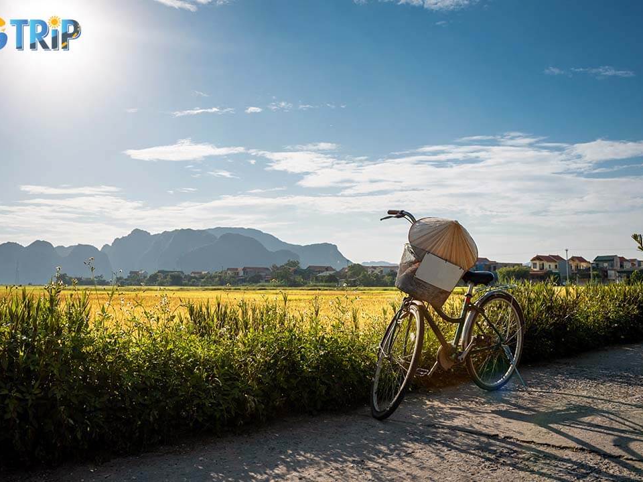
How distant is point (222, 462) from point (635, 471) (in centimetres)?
308

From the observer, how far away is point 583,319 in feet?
33.2

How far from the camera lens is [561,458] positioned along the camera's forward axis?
179 inches

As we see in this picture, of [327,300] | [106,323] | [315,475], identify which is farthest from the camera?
[327,300]

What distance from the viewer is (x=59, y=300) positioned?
512 cm

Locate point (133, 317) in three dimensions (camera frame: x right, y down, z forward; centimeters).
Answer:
(-175, 72, 542)

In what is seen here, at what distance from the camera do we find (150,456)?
15.2ft

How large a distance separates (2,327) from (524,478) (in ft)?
13.4

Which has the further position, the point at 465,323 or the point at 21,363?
the point at 465,323

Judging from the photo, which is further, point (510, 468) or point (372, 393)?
point (372, 393)

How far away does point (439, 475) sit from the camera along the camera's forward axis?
4.22 meters

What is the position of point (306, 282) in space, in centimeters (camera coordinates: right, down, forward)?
(-160, 447, 6199)

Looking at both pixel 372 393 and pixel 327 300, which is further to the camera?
pixel 327 300

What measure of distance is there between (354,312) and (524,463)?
3517 millimetres

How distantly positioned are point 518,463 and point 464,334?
2002 mm

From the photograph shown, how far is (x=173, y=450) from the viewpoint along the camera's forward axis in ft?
15.6

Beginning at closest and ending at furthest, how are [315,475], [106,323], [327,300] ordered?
[315,475] → [106,323] → [327,300]

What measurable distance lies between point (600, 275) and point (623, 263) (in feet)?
204

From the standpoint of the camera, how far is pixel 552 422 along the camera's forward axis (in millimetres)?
5607

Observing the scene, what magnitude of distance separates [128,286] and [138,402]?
7.74ft

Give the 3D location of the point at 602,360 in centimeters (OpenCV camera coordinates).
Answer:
(441, 188, 918)

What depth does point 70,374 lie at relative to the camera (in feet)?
14.9

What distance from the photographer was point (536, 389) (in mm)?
7095
